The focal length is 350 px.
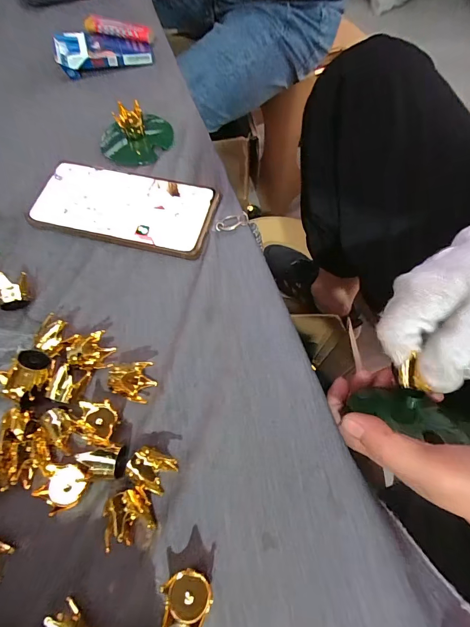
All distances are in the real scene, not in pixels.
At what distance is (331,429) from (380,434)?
4.6 centimetres

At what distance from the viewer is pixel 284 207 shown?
1.187 meters

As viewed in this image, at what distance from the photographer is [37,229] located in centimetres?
32.0

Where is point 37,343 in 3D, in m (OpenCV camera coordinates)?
(-0.144, 0.022, 0.252)

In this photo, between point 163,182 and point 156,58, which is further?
point 156,58

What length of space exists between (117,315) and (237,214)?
142 millimetres

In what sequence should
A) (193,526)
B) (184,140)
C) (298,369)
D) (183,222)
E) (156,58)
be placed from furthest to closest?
1. (156,58)
2. (184,140)
3. (183,222)
4. (298,369)
5. (193,526)

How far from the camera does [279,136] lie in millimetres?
1018

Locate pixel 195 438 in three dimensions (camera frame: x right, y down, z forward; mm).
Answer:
(-27, 86, 238)

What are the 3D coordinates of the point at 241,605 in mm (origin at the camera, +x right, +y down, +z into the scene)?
(4, 168, 199)

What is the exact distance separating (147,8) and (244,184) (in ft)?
1.399

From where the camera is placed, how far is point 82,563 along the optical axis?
21.3 centimetres

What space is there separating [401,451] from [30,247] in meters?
0.332

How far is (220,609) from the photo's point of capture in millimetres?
198

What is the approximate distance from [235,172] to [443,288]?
29.01 inches

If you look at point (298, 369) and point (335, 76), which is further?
point (335, 76)

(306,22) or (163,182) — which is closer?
(163,182)

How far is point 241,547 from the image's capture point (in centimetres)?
21.2

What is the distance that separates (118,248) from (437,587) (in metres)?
0.335

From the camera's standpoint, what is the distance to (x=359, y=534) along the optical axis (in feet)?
0.698

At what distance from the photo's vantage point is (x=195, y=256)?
295mm

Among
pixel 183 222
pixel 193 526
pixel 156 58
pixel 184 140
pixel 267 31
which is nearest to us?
pixel 193 526

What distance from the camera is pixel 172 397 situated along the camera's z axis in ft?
0.806
